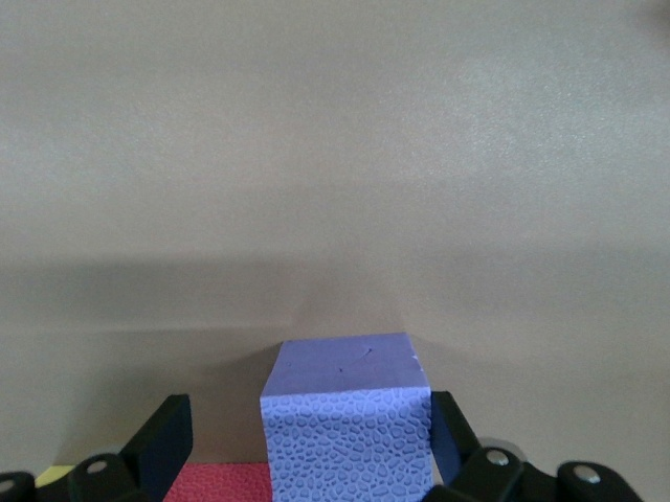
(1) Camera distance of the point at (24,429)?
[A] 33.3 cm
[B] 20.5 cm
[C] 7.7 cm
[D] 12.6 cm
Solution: B
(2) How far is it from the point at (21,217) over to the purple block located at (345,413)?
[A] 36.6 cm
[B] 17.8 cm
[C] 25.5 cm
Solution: B
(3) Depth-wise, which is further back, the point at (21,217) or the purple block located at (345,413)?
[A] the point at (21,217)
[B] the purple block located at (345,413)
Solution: A
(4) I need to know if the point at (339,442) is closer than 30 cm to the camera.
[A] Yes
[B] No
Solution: A
